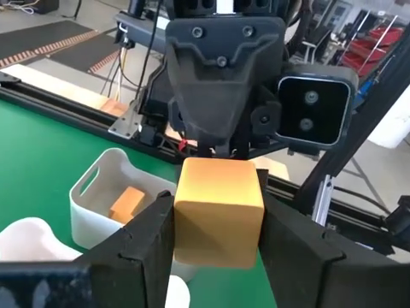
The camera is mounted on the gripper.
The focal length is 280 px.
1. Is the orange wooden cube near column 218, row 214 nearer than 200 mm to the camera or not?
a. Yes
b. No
a
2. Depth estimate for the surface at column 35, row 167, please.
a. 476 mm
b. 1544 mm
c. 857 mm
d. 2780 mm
a
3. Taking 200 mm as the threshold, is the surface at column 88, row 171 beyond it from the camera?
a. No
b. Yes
b
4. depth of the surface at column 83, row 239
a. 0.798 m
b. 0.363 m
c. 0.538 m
b
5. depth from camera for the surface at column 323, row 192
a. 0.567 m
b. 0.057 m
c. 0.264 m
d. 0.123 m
a
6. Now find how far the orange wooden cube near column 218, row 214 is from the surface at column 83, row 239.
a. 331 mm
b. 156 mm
a
